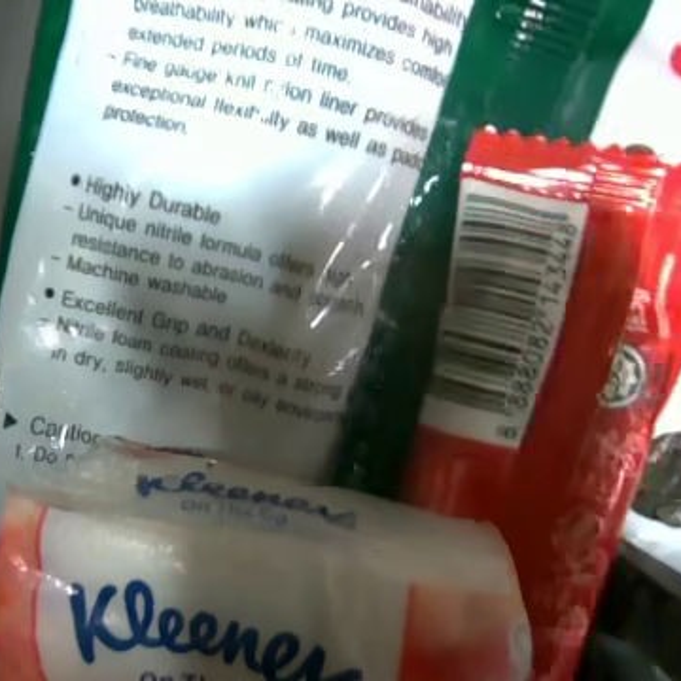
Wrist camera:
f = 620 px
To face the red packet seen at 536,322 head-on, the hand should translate 31 millimetres to the right and 44 millimetres up.
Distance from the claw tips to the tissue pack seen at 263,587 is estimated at 40 millimetres.
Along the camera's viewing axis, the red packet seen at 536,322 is 68 millimetres out.
